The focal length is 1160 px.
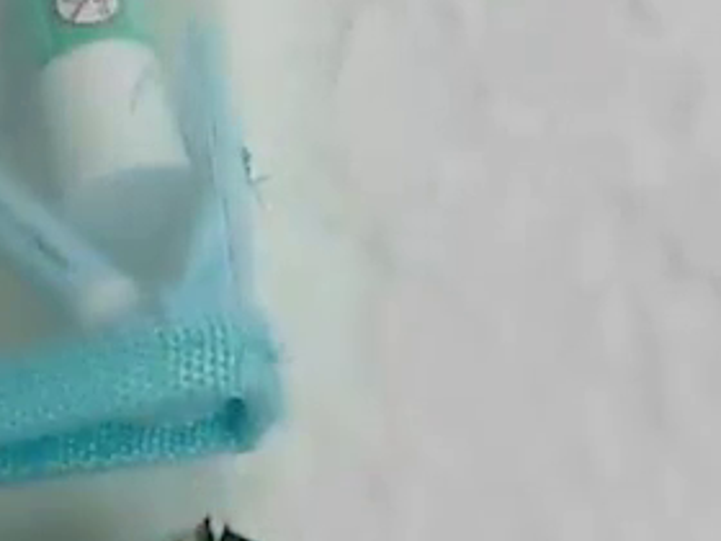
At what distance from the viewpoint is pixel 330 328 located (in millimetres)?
189

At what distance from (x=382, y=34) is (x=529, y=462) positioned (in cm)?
8.4

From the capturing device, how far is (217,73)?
21.2 centimetres

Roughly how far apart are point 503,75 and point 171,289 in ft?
0.229

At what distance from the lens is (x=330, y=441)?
180mm

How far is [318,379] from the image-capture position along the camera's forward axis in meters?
0.185

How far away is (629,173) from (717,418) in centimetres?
4.3

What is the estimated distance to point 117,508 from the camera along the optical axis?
6.89 inches

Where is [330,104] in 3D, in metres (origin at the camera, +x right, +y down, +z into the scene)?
(-0.005, -0.029, 0.208)

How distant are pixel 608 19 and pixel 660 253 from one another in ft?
0.152

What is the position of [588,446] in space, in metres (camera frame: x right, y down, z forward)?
(0.034, 0.026, 0.176)

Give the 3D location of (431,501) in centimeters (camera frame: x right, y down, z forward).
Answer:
(1.1, 3.5, 17.4)

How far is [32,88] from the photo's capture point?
20.7 centimetres

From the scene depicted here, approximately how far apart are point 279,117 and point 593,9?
58 mm

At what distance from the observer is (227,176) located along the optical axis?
0.657 ft

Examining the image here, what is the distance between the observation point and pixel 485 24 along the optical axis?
8.34 inches

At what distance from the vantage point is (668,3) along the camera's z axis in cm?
20.9

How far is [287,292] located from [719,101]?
78 mm
